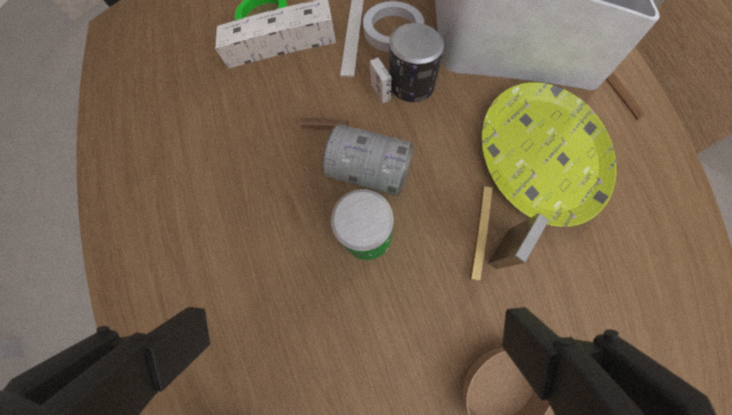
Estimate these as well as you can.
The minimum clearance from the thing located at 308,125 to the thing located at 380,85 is 6.2 cm.
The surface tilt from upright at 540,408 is 5 deg.
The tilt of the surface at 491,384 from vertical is 90 deg.
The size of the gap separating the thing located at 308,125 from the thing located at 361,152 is 1.7 cm.
